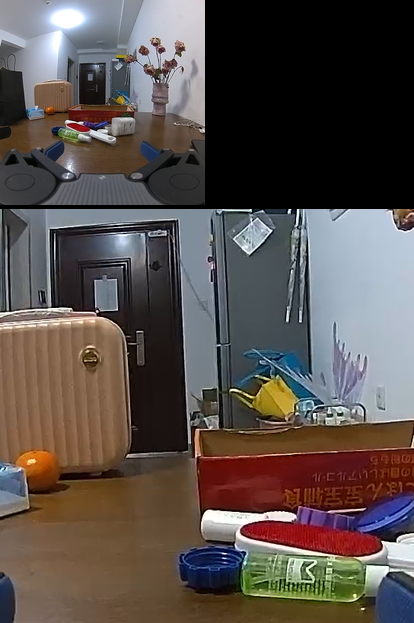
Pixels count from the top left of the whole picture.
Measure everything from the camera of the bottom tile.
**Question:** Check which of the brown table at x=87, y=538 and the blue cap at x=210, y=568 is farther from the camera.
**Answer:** the brown table

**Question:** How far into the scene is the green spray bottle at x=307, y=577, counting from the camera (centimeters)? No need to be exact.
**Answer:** 38 centimeters

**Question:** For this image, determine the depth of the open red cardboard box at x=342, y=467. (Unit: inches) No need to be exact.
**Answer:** 23 inches

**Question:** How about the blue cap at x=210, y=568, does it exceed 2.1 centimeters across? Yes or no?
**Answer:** yes

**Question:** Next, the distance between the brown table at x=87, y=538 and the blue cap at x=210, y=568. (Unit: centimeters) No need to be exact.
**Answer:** 19 centimeters

